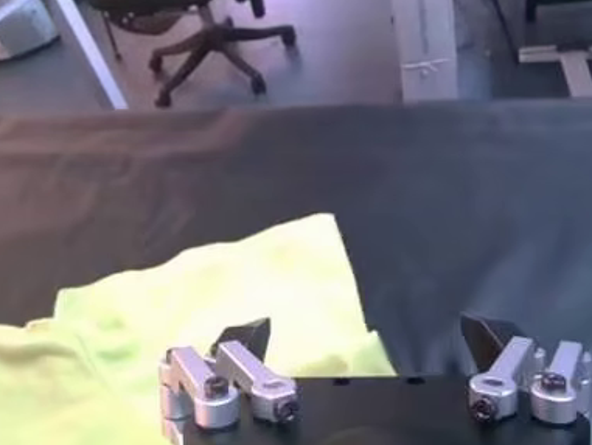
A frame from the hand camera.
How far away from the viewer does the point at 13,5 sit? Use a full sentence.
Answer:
The point at 13,5 has a depth from the camera of 95.2 cm.
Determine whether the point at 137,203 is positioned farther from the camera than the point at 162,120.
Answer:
nope
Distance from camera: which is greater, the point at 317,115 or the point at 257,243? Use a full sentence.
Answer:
Of the two, the point at 317,115 and the point at 257,243, the farther is the point at 317,115.
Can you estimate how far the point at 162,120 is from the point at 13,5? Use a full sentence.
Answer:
The distance from the point at 13,5 to the point at 162,120 is 71.8 cm.
